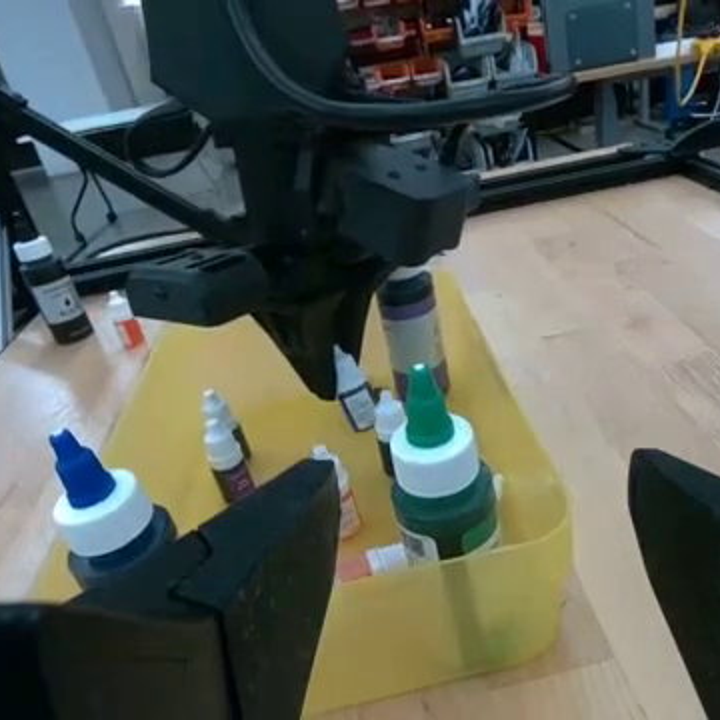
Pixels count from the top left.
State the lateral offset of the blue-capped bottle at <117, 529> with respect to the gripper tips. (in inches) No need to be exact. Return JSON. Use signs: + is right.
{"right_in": -4}
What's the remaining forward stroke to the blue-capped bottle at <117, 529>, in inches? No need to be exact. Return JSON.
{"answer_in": 3}
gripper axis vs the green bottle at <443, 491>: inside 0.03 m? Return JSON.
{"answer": false}
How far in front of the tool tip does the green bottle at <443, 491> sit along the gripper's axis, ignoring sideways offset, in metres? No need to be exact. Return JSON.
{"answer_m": 0.07}
